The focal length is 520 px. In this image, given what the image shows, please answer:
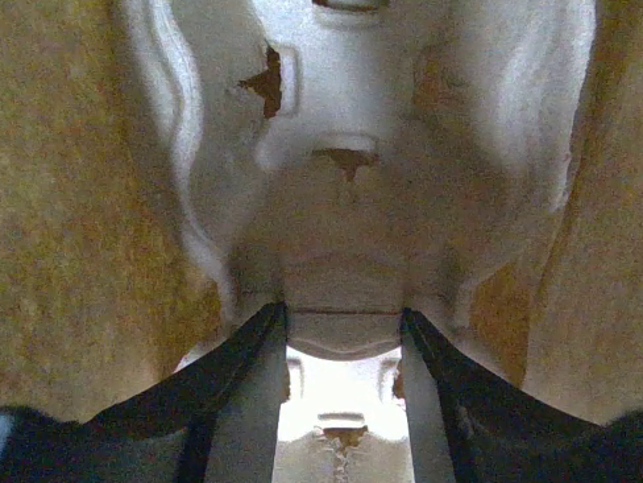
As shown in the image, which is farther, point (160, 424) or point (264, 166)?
point (264, 166)

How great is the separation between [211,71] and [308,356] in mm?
79

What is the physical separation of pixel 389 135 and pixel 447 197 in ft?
0.071

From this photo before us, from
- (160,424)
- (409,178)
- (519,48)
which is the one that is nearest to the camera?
(160,424)

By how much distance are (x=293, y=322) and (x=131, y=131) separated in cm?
6.1

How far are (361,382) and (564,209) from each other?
74 mm

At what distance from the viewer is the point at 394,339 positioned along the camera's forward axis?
0.138 metres

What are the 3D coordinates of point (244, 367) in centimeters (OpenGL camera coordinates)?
(-1.4, -2.4, -9.7)

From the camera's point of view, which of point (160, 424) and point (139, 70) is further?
point (139, 70)

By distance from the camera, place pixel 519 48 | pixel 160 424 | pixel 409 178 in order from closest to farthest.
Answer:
1. pixel 160 424
2. pixel 519 48
3. pixel 409 178

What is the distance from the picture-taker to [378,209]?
13.3cm

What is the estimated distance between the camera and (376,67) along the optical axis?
0.124 metres

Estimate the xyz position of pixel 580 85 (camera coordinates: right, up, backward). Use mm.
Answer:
(56, 34, -109)

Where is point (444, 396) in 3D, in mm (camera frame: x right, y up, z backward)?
(20, -25, -82)

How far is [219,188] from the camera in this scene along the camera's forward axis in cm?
13.1

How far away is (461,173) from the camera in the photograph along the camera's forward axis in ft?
0.423

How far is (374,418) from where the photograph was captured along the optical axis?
0.158 meters

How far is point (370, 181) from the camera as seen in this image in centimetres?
13.4

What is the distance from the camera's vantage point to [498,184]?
0.125m

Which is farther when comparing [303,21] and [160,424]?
[303,21]

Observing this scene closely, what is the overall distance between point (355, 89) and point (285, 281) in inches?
2.02

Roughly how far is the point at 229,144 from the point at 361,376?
75mm

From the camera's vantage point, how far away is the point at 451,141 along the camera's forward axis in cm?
12.8
